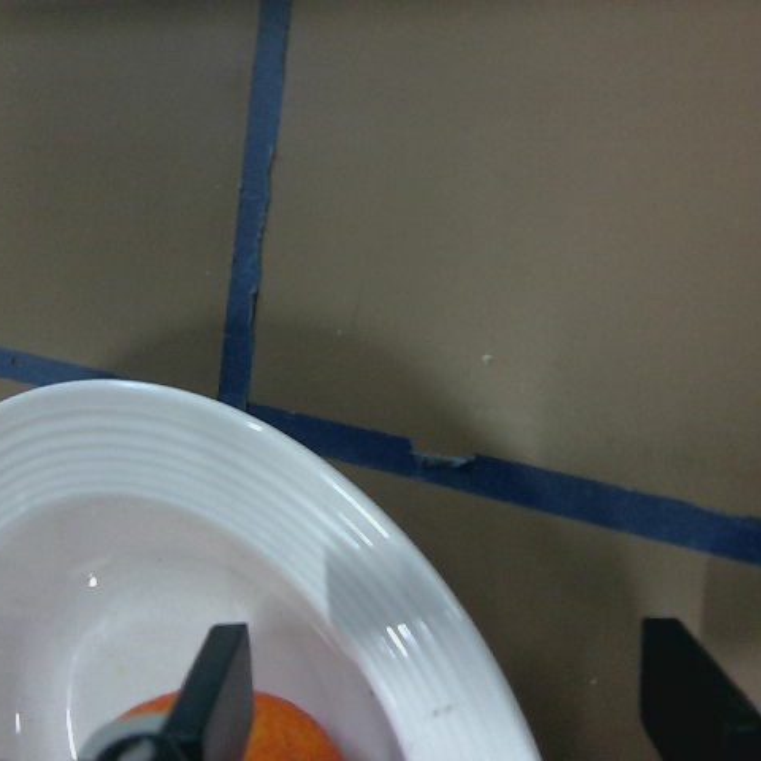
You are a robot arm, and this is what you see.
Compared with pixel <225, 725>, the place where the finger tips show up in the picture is higher.
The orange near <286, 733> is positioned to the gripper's left.
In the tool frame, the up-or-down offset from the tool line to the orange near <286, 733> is 0.032 m down.
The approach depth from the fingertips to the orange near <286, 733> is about 0.019 m.
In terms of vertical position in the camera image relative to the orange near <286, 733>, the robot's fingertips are further up.
